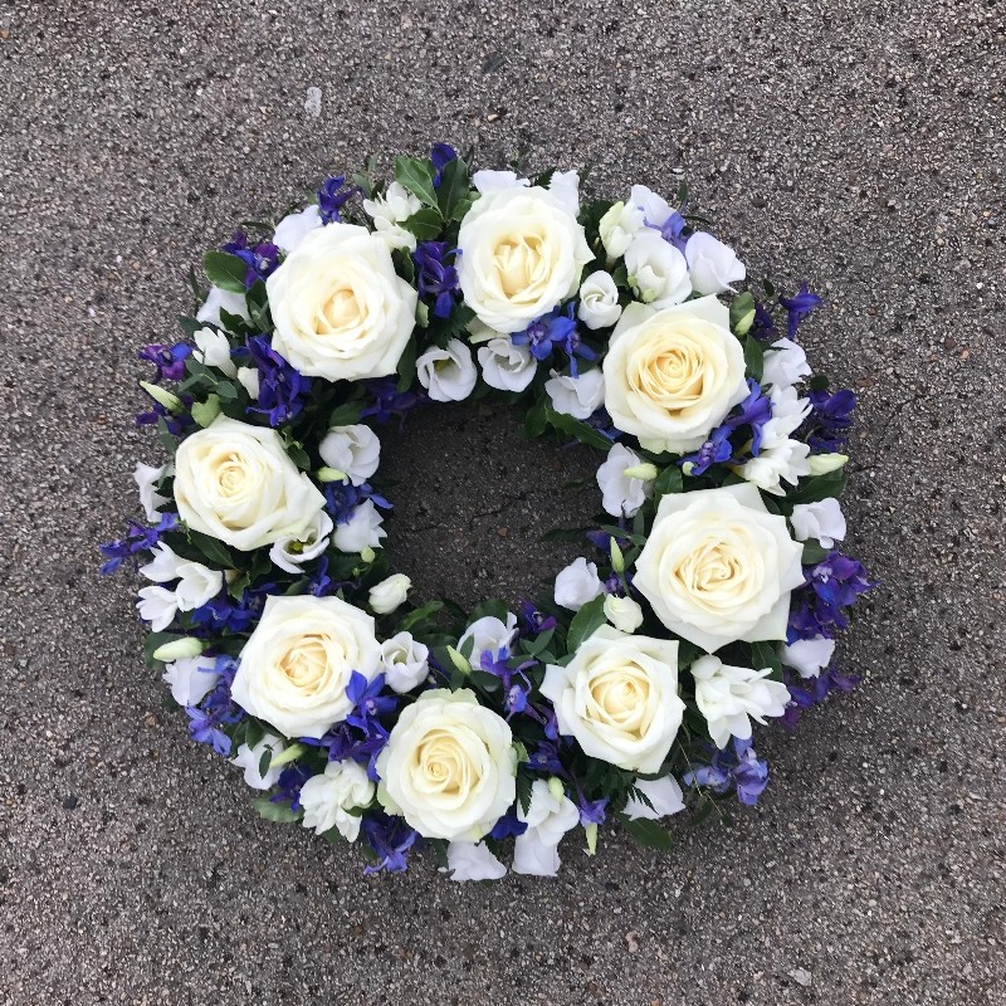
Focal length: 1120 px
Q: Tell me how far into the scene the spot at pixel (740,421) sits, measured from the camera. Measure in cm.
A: roughly 60.4 cm
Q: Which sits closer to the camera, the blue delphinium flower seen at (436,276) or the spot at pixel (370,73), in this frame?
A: the blue delphinium flower seen at (436,276)
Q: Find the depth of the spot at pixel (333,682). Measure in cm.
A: roughly 59.0 cm
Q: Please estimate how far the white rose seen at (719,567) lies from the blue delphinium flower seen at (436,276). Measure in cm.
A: roughly 21.7 cm
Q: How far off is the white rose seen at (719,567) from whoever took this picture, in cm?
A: roughly 58.4 cm
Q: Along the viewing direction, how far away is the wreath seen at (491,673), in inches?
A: roughly 24.3 in
